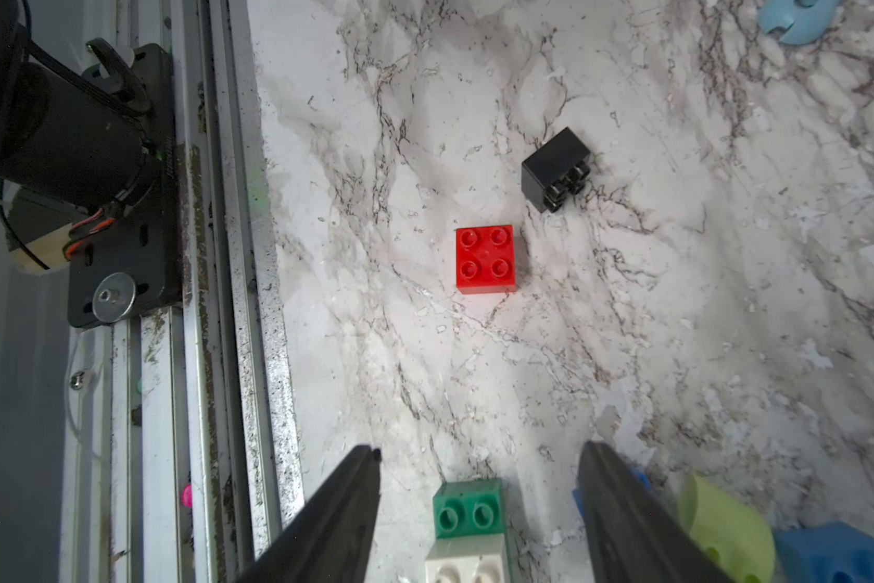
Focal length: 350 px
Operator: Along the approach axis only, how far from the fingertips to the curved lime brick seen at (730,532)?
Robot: 0.02 metres
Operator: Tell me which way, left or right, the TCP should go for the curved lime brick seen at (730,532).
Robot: right
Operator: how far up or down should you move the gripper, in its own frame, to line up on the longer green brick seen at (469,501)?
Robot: down: 0.07 metres
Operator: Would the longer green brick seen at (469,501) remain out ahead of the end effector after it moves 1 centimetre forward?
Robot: yes
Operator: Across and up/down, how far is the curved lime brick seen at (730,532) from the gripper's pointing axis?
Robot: right: 0.11 metres, then down: 0.07 metres
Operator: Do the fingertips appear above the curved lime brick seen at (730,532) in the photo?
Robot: yes
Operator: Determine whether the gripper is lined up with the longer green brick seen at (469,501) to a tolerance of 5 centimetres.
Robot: no
